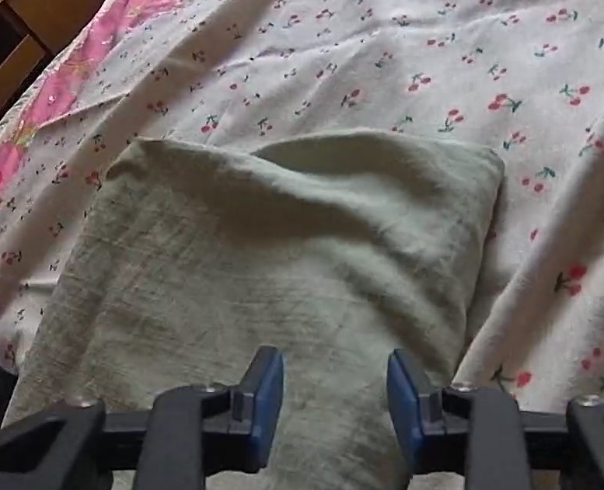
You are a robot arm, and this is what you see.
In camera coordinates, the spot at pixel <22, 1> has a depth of one hundred nineteen centimetres.
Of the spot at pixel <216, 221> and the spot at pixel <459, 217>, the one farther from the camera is the spot at pixel <216, 221>.
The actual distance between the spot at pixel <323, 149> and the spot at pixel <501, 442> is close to twenty-one centimetres.
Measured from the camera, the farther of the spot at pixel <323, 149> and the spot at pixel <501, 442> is the spot at pixel <323, 149>.
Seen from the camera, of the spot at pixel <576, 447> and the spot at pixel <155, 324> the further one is the spot at pixel <155, 324>.
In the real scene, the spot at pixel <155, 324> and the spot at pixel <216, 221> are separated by five centimetres, point to point.
